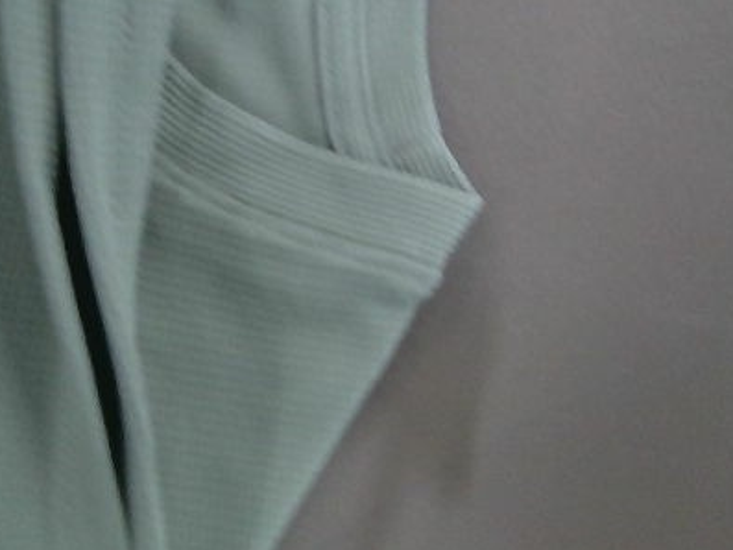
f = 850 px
What's the depth to the surface at (368, 78)?
A. 19.4 cm
B. 28.7 cm
C. 13.1 cm
Answer: A. 19.4 cm
Checking: how far is the surface at (383, 76) from my camera right now?
A. 11.4 cm
B. 19.5 cm
C. 3.8 cm
D. 6.6 cm
Answer: B. 19.5 cm
Next, the distance between the surface at (719, 187) and the surface at (427, 283).
A. 16.7 cm
B. 8.3 cm
Answer: B. 8.3 cm
